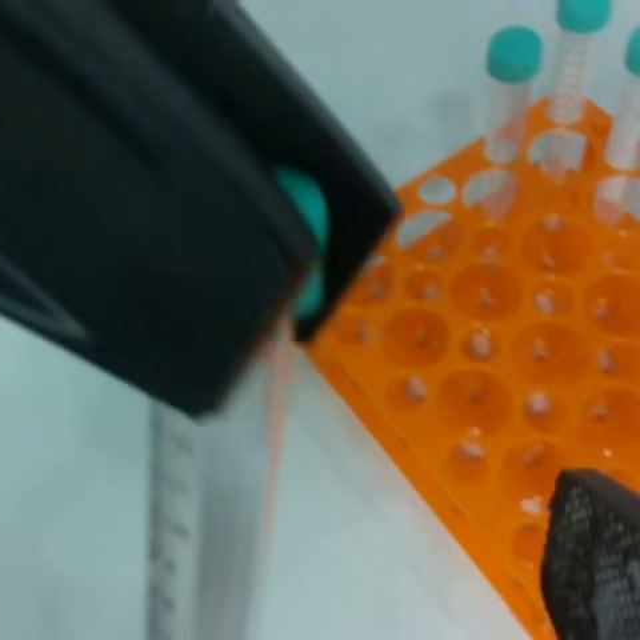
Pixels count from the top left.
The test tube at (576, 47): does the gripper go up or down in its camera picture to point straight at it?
Up.
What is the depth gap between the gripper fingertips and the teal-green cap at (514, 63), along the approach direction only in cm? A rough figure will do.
About 24 centimeters.
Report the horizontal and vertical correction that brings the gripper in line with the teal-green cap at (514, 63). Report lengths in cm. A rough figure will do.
Right: 12 centimeters and up: 4 centimeters.
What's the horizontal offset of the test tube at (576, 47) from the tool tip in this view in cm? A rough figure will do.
Right: 16 centimeters.
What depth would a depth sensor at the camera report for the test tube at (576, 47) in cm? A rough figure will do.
About 35 centimeters.
